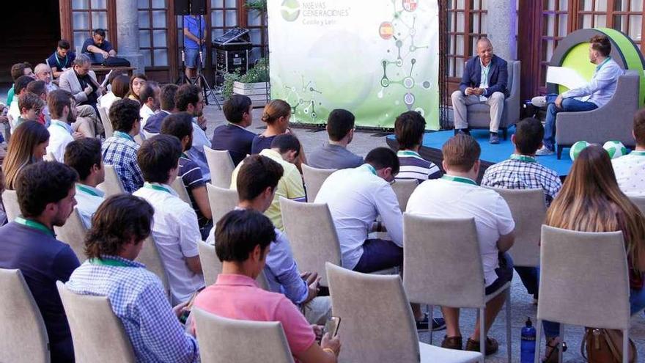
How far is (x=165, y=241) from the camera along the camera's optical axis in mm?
4383

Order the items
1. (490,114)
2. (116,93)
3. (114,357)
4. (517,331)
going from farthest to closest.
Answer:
(490,114)
(116,93)
(517,331)
(114,357)

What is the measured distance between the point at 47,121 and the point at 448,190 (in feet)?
14.6

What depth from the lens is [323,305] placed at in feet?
13.0

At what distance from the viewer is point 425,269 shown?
4375 millimetres

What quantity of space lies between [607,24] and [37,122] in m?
7.41

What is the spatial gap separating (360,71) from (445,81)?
3.70 ft

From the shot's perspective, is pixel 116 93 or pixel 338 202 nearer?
pixel 338 202

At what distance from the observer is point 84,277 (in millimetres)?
3205

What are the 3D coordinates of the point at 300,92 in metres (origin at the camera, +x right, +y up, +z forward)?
(-0.29, 1.15, 12.09)

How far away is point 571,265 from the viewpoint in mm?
3992

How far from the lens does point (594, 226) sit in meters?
4.11

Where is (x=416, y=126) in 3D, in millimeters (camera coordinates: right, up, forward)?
(577, 337, 5750)

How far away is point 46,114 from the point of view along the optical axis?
7.95m

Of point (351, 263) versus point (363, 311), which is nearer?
point (363, 311)

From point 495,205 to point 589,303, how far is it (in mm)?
668

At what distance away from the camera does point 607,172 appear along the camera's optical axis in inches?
165

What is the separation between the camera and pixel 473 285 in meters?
4.29

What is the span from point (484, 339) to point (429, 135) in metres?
6.46

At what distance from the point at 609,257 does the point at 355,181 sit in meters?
1.42

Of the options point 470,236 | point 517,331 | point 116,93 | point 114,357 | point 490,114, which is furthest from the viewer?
point 490,114

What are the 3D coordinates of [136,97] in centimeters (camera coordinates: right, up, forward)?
(-171, 77, 862)

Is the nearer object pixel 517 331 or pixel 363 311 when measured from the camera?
pixel 363 311
